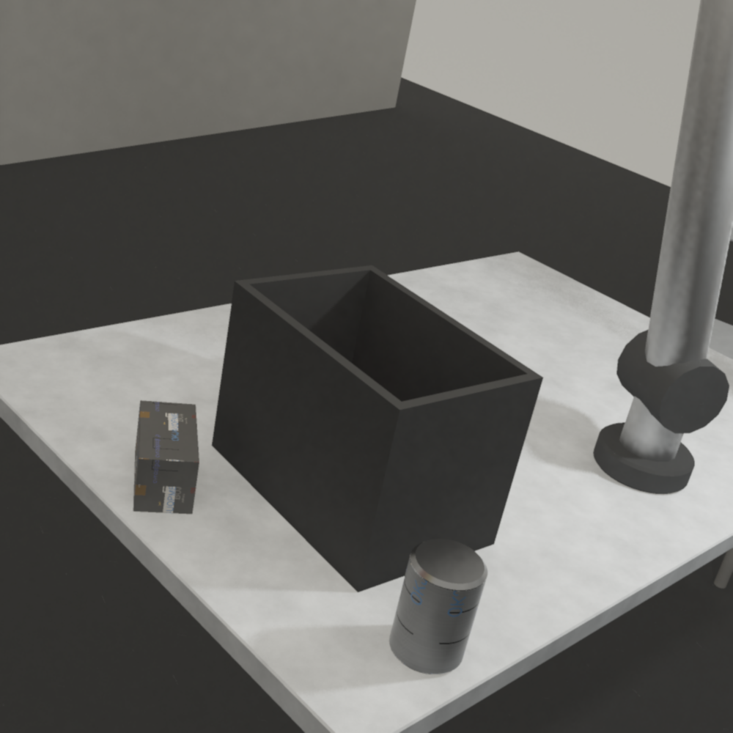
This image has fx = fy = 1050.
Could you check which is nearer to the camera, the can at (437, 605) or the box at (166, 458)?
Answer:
can
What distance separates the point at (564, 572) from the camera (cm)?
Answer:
118.8
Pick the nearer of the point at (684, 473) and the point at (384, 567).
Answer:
point at (384, 567)
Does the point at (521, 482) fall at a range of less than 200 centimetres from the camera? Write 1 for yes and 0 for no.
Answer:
1
